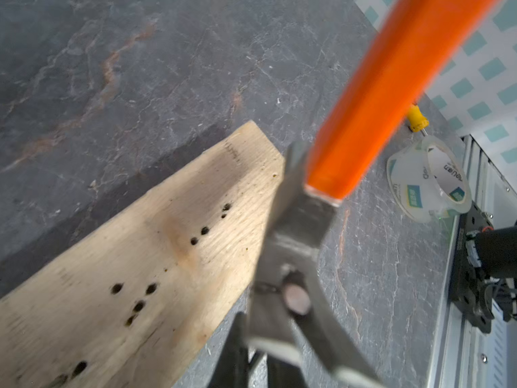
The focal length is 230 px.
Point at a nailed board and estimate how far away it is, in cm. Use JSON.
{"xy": [9, 361], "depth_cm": 9.0}
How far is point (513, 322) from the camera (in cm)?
34.2
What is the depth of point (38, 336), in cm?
9.5
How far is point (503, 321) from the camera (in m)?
0.330
